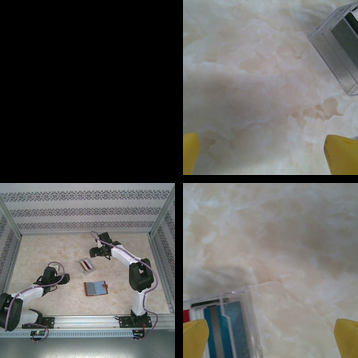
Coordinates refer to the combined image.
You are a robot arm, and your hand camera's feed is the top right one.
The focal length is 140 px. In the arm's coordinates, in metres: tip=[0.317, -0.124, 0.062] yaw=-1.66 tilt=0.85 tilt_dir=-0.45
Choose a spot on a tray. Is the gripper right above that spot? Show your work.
Tray: pixel (329, 54)
Going straight down, the gripper lands at: (242, 139)
Error right in the picture ≈ 0.126 m
Error up in the picture ≈ 0.122 m
Picture right, in the arm's axes = (cos(yaw), sin(yaw)) = (cos(-1.66), sin(-1.66)) = (-0.089, -0.996)
Picture up, in the arm's axes = (-sin(yaw), cos(yaw)) = (0.996, -0.089)
Move = error right × picture right + error up × picture up = 0.126 × (-0.089, -0.996) + 0.122 × (0.996, -0.089) = (0.110, -0.136) m
Goal = tip + move = (0.317, -0.124) + (0.110, -0.136) = (0.427, -0.260) m
Distance to move = √(0.110² + (-0.136)²) = 0.175 m
Lined up (within 0.02 m)? 0.175 ≥ 0.02, so no
